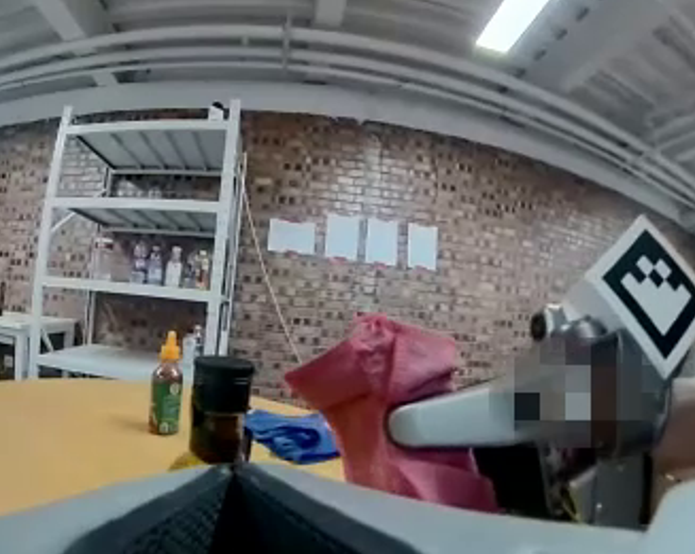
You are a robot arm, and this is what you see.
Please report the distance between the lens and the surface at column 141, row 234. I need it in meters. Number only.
1.85
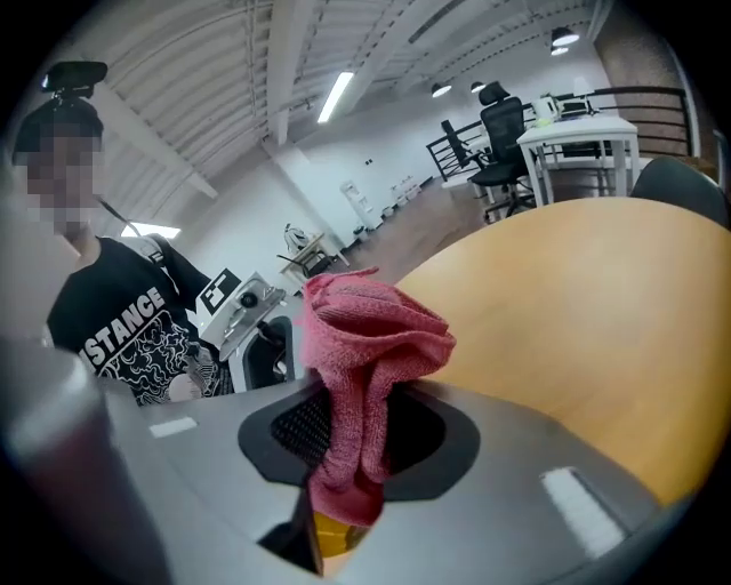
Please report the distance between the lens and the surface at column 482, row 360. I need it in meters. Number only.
0.18
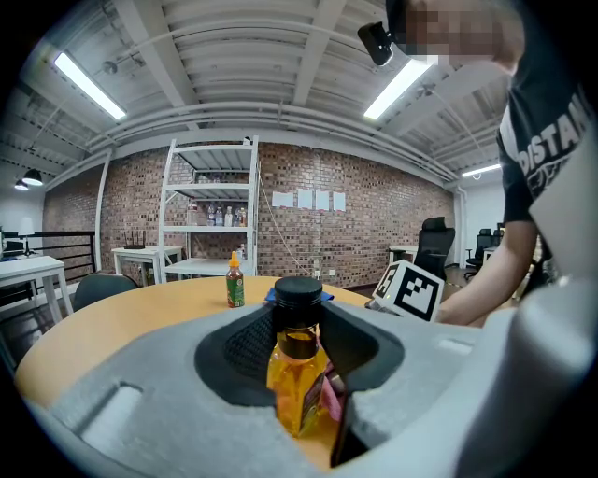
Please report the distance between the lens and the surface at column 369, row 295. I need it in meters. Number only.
2.11
